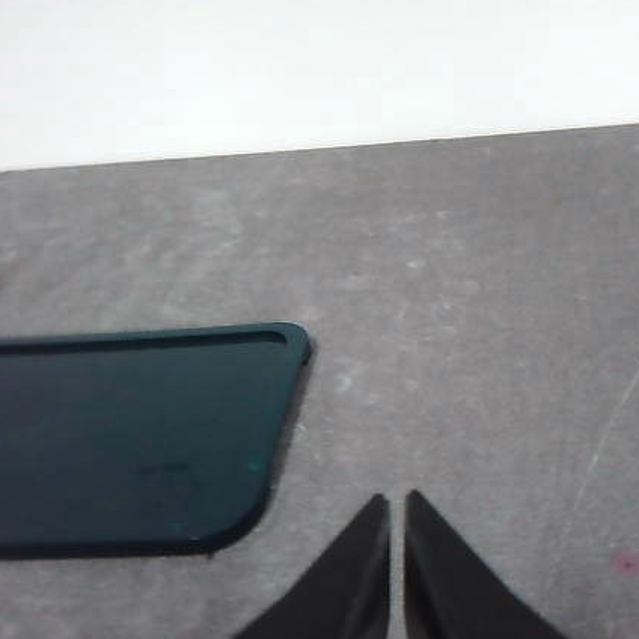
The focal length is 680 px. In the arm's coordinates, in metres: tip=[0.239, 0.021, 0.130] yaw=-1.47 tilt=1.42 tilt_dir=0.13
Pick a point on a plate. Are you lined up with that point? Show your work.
Plate: at (82, 437)
Going straight down, the gripper lands: below the image
Gap right in the image: about -0.171 m
Gap up in the image: about 0.176 m
Image right, in the arm's axes = (cos(yaw), sin(yaw)) = (cos(-1.47), sin(-1.47)) = (0.101, -0.995)
Image up, in the arm's axes = (-sin(yaw), cos(yaw)) = (0.995, 0.101)
Move = gap right * image right + gap up * image up = -0.171 * (0.101, -0.995) + 0.176 * (0.995, 0.101) = (0.158, 0.188) m
Target = tip + move = (0.239, 0.021) + (0.158, 0.188) = (0.397, 0.209) m
Distance to move = sqrt(0.158^2 + 0.188^2) = 0.246 m
Lined up (within 0.02 m)? 0.246 >= 0.02, so no
